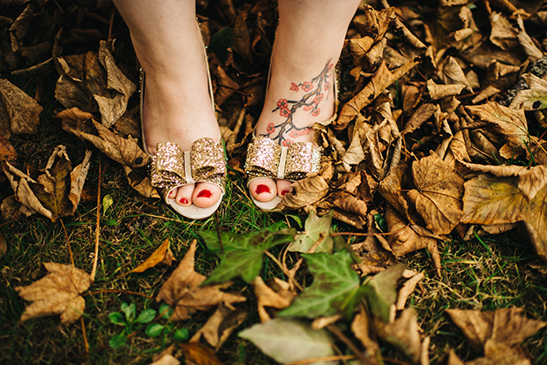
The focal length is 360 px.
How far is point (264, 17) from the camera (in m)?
0.519
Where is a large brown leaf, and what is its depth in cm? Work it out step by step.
Location: (193, 290)
Edge pixels: (163, 283), (243, 301)
Size in pixels = √((243 - 163)² + (301 - 283)²) = 82 px
True size ≈ 7.9 cm
Distance = focal length · true size / size in pixels = 360 · 7.9 / 82 = 34.7 cm
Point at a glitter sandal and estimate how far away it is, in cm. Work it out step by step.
Location: (186, 165)
Edge pixels: (142, 71), (202, 218)
Size in pixels = √((202 - 142)² + (218 - 71)²) = 159 px
True size ≈ 18.6 cm
Distance = focal length · true size / size in pixels = 360 · 18.6 / 159 = 42.1 cm
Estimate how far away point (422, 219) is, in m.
0.395
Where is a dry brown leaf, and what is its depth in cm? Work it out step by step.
Location: (495, 326)
Edge pixels: (453, 322), (544, 326)
Size in pixels = √((544 - 453)² + (326 - 322)²) = 91 px
True size ≈ 8.4 cm
Distance = focal length · true size / size in pixels = 360 · 8.4 / 91 = 33.2 cm
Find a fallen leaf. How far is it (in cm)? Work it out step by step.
Location: (243, 250)
Edge pixels: (204, 283), (295, 229)
Size in pixels = √((295 - 204)² + (283 - 229)²) = 106 px
True size ≈ 10.1 cm
Distance = focal length · true size / size in pixels = 360 · 10.1 / 106 = 34.3 cm
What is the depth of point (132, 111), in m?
0.470
